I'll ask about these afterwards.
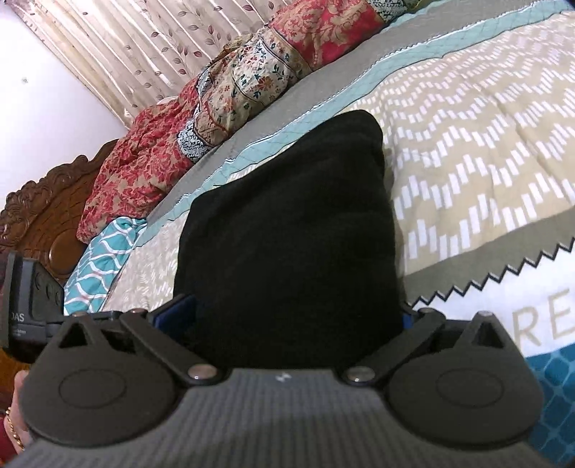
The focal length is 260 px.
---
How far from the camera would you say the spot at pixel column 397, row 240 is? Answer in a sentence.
The spot at pixel column 397, row 240 is at a depth of 0.141 meters.
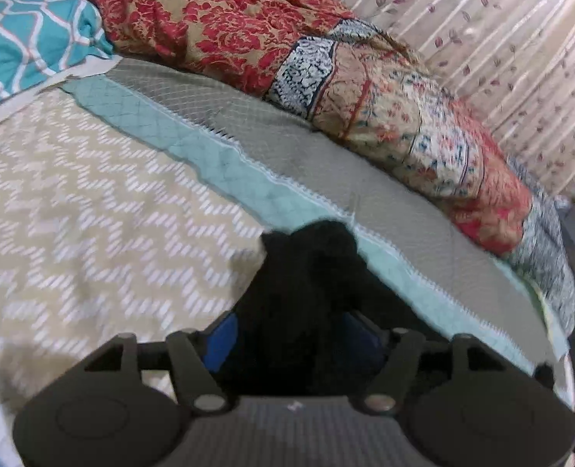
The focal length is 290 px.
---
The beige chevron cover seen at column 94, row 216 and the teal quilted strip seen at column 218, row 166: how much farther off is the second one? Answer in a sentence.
From the camera, the teal quilted strip seen at column 218, row 166 is more distant than the beige chevron cover seen at column 94, row 216 by 0.115 meters.
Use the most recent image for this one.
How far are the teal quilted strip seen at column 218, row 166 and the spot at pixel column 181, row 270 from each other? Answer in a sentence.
The teal quilted strip seen at column 218, row 166 and the spot at pixel column 181, row 270 are 0.149 meters apart.
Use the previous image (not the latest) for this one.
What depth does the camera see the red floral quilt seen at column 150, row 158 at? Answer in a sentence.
The depth of the red floral quilt seen at column 150, row 158 is 0.851 meters.
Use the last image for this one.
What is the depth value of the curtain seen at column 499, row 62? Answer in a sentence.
The curtain seen at column 499, row 62 has a depth from the camera of 0.737 meters.
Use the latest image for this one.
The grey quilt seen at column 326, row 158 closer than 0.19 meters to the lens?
No.
